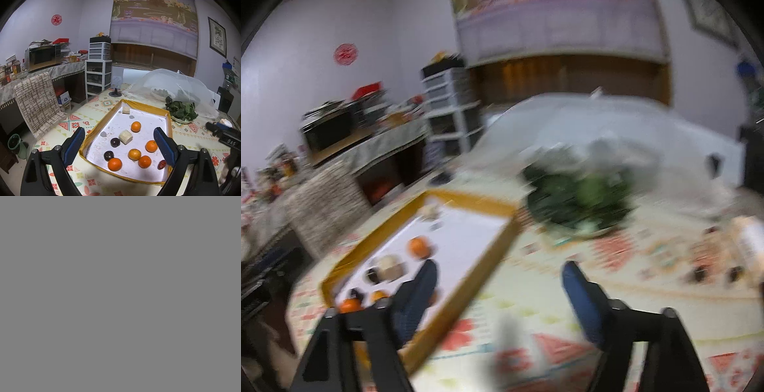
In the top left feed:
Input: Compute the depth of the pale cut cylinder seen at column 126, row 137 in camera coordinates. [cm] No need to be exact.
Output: 25 centimeters
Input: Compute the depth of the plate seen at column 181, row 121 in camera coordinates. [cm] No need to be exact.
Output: 35 centimeters
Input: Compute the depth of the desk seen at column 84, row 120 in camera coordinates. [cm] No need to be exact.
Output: 34 centimeters
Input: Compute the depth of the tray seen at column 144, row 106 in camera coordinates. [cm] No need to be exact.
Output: 41 centimeters
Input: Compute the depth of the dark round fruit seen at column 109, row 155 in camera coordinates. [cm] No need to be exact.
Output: 20 centimeters
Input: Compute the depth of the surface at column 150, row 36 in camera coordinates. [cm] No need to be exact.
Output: 112 centimeters
